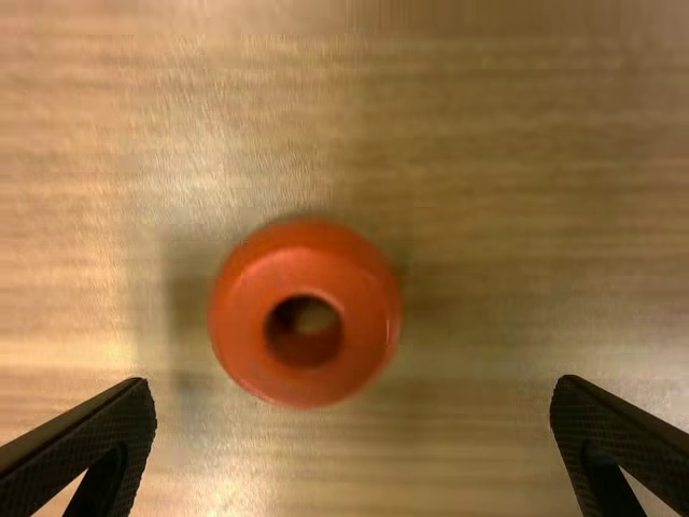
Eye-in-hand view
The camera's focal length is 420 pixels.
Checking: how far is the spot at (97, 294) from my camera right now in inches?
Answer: 4.1 inches
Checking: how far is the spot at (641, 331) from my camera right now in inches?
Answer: 4.6 inches
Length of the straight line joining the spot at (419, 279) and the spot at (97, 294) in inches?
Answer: 3.2 inches
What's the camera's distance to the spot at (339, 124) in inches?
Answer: 3.8 inches
